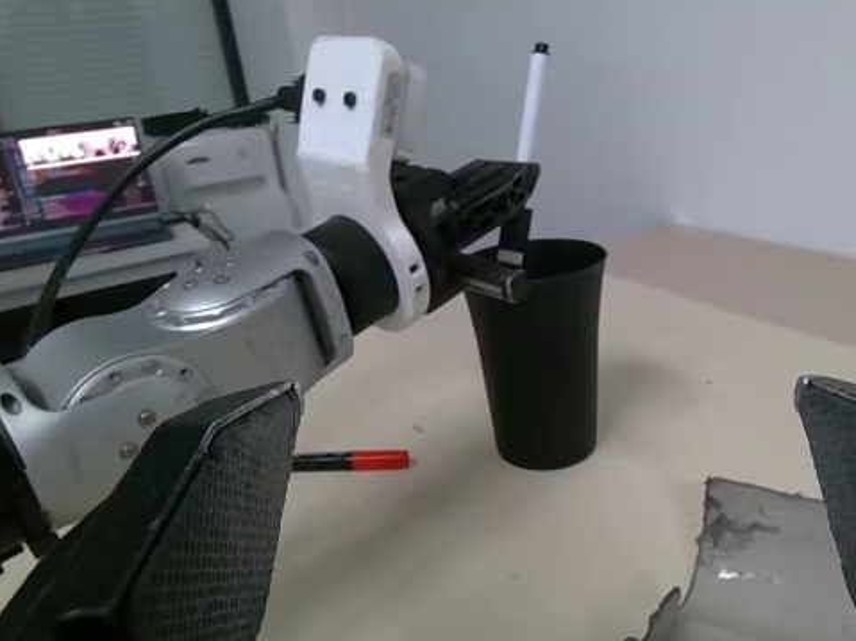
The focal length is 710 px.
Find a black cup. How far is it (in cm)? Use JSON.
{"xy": [538, 343], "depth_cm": 35.6}
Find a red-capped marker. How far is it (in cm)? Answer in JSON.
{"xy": [354, 459], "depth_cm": 42.7}
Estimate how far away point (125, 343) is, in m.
0.215
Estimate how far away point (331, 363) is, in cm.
26.8
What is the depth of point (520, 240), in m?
0.352
